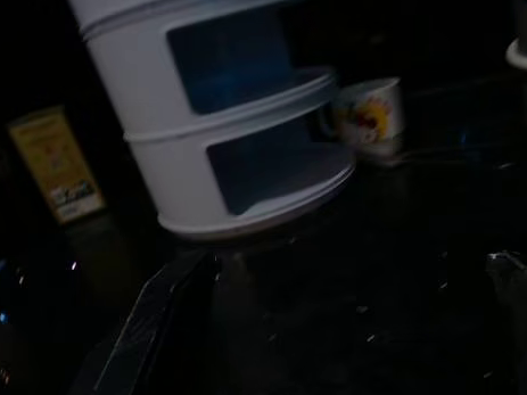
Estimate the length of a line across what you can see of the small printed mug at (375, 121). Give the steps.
True size ≈ 7.8 cm
Endpoints: (337, 126), (403, 118)
Apparent size = √((403 − 337)² + (126 − 118)²) = 66 px
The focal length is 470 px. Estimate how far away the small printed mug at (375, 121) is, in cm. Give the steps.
Distance = focal length × true size ÷ apparent size = 470 × 7.8 ÷ 66 = 55.5 cm
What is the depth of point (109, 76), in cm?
42.7
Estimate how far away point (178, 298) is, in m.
0.079
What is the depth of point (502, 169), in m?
0.438
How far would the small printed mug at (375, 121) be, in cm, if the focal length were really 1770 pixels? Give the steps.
Distance = focal length × true size ÷ apparent size = 1770 × 7.8 ÷ 66 = 209.2 cm
